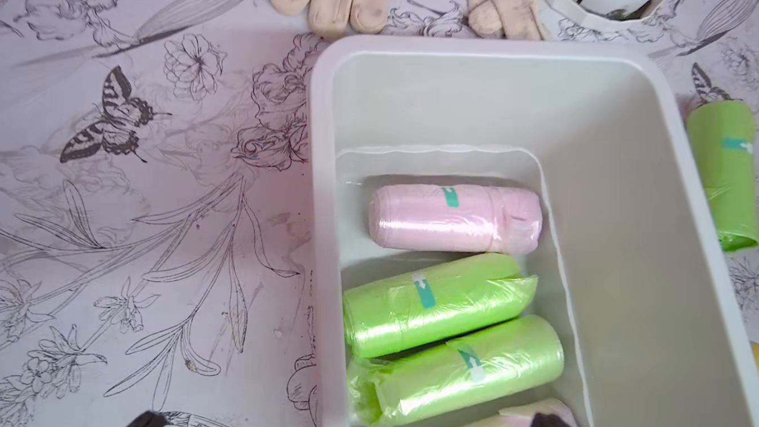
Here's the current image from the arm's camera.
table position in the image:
x=123, y=241
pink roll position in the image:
x=455, y=218
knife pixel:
not in this picture
